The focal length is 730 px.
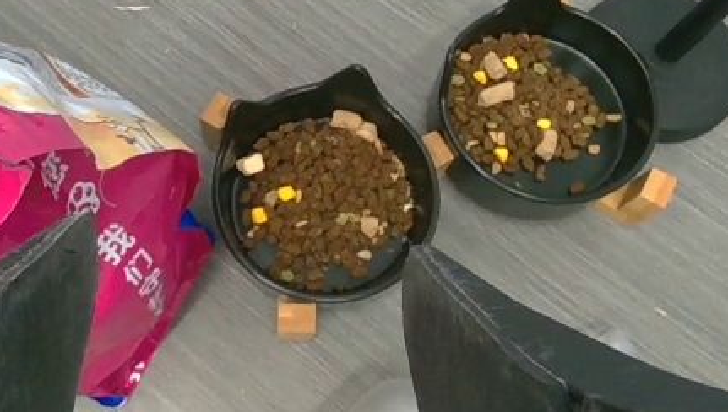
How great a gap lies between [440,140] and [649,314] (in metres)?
0.17

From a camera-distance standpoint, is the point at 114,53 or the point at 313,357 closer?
the point at 313,357

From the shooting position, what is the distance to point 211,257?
44.2 cm

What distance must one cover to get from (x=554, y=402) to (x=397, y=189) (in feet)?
1.19

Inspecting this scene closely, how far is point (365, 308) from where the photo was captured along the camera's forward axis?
447mm

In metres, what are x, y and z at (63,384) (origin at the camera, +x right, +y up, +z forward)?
(-0.055, -0.033, 0.129)

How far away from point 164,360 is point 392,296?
14.1cm

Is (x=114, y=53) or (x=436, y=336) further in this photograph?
(x=114, y=53)

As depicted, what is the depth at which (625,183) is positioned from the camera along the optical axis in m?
0.44

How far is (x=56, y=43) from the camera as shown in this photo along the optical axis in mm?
469

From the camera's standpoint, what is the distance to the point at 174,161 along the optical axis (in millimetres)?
286

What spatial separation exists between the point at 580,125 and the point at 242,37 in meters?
0.22

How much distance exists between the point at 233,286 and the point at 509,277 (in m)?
0.17

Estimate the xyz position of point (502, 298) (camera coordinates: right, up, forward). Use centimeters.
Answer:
(2.0, -1.4, 11.5)

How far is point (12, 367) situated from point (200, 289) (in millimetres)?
338

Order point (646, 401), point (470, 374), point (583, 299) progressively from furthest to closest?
1. point (583, 299)
2. point (470, 374)
3. point (646, 401)

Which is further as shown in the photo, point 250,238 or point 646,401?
point 250,238

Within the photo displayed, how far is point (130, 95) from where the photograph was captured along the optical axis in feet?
1.53

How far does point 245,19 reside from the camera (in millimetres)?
493

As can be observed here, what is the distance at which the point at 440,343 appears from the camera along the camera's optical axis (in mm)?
122

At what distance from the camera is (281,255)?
16.36 inches

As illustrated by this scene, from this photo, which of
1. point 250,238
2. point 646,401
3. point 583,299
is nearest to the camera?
point 646,401

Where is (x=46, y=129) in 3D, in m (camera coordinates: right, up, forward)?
(-0.081, 0.020, 0.177)
